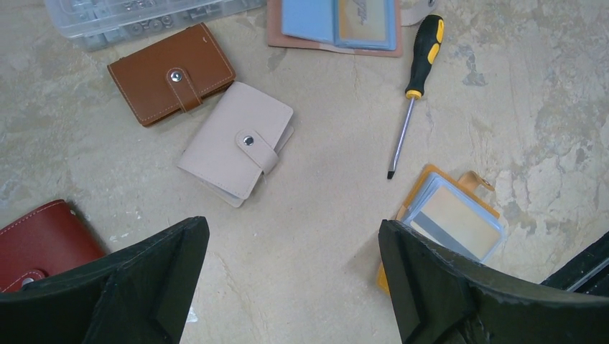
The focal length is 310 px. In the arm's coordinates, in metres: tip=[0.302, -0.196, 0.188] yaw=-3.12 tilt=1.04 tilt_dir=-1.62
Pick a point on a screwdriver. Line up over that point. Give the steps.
Screwdriver: pixel (428, 39)
Where the gripper would land: (279, 230)
Offset right in the picture ≈ 0.162 m
Offset up in the picture ≈ 0.211 m
Picture right, in the arm's axes = (cos(yaw), sin(yaw)) = (cos(-3.12), sin(-3.12)) = (-1.000, -0.022)
Picture up, in the arm's axes = (-sin(yaw), cos(yaw)) = (0.022, -1.000)
Move = offset right · picture right + offset up · picture up = 0.162 · (-1.000, -0.022) + 0.211 · (0.022, -1.000) = (-0.157, -0.215) m
Target = tip + move = (0.302, -0.196) + (-0.157, -0.215) = (0.145, -0.411) m
Distance to move = √((-0.157)² + (-0.215)²) = 0.266 m
Lined up before moving (within 0.02 m)? 0.266 ≥ 0.02, so no
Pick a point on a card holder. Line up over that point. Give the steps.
Card holder: pixel (242, 136)
Where the gripper would land: (279, 230)
Offset right in the picture ≈ -0.038 m
Offset up in the picture ≈ 0.088 m
Picture right, in the arm's axes = (cos(yaw), sin(yaw)) = (cos(-3.12), sin(-3.12)) = (-1.000, -0.022)
Picture up, in the arm's axes = (-sin(yaw), cos(yaw)) = (0.022, -1.000)
Move = offset right · picture right + offset up · picture up = -0.038 · (-1.000, -0.022) + 0.088 · (0.022, -1.000) = (0.040, -0.087) m
Target = tip + move = (0.302, -0.196) + (0.040, -0.087) = (0.342, -0.283) m
Distance to move = √(0.040² + (-0.087)²) = 0.096 m
Lined up before moving (within 0.02 m)? 0.096 ≥ 0.02, so no
